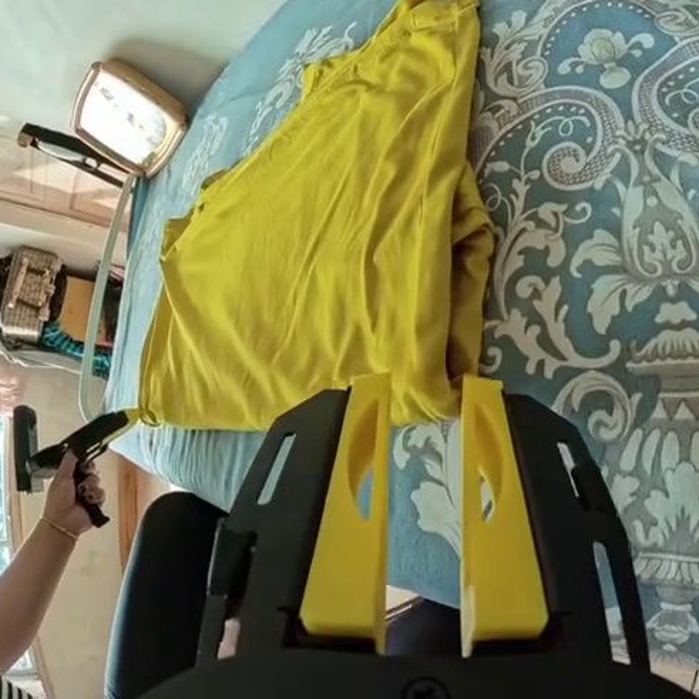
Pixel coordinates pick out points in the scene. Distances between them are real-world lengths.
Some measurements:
Prompt: Tell me how far it is between the spot at pixel 358,83 and the spot at pixel 178,245. No need to be exact. Reply in plain English.
Response: The spot at pixel 358,83 and the spot at pixel 178,245 sit about 54 cm from each other.

Prompt: What depth would a depth sensor at the camera report for the spot at pixel 399,326? No need to be exact. Reply in plain English.
Response: The spot at pixel 399,326 is at a depth of 30 cm.

Prompt: What's the z-distance of the spot at pixel 150,382 from the camera? No need to be exact. Reply in plain English.
Response: The distance between the lens and the spot at pixel 150,382 is 76 cm.

